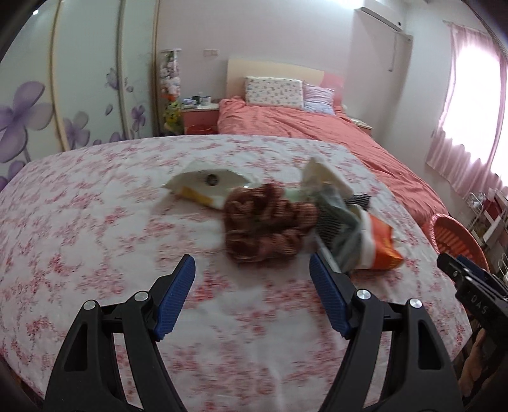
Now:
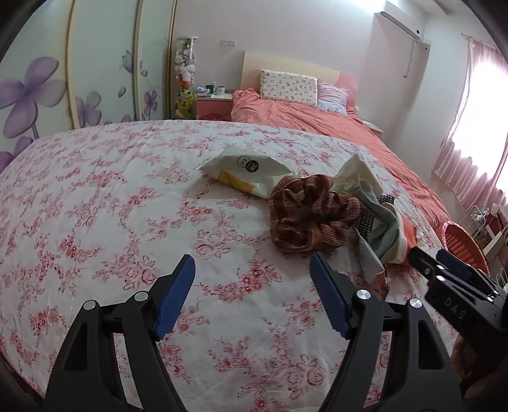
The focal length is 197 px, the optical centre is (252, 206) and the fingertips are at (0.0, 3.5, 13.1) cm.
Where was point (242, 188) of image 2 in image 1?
[203, 202]
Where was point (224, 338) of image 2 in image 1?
[177, 343]
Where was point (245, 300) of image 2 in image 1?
[198, 309]
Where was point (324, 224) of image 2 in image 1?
[274, 233]
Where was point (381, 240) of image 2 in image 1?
[343, 245]
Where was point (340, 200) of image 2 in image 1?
[293, 207]
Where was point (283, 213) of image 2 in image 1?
[232, 225]
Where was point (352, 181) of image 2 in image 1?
[312, 185]
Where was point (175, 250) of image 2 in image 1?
[140, 263]
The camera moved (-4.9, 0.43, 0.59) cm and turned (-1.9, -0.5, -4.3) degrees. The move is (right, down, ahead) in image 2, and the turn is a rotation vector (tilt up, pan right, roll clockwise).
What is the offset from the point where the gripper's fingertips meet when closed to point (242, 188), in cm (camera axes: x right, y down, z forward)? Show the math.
In image 1: (203, 202)
Lens distortion: small
With the camera's turn undone = (203, 202) rotated by (1.9, 0.5, 4.3) degrees = (205, 192)
Shift in x = 205 − 242 = -37 px
Pixels from centre = 205 − 252 = -47 px
Depth = (focal length × move right − pixels from centre × move ahead) ÷ shift = (197 × (-4.9) − (-47) × 0.59) ÷ (-37) = (-965.3 − (-27.73)) ÷ (-37) = -937.57 ÷ (-37) = 25.3 cm
Right of the camera = (x − centre x) × depth ÷ focal length = (242 − 252) × 25.3 ÷ 197 = -1.3 cm
Down from the camera = (y − centre y) × depth ÷ focal length = (188 − 206) × 25.3 ÷ 197 = -2.3 cm
Offset = (right, down, depth) − fingertips = (-1.3, -2.3, 25.3) − (0.0, 3.5, 13.1) = (-1.3, -5.8, 12.2) cm
Would closing now pinch that exact spot? no
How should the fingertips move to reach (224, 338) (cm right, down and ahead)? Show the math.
In image 1: (177, 343)
Lens distortion: too large to triangulate
Depth ≈ 12.6 cm
Right of the camera ≈ -2.2 cm
Down from the camera ≈ 10.2 cm
Offset = (right, down, depth) − fingertips = (-2.2, 10.2, 12.6) − (0.0, 3.5, 13.1) = (-2.2, 6.7, -0.5) cm
Would closing now pinch that exact spot? no
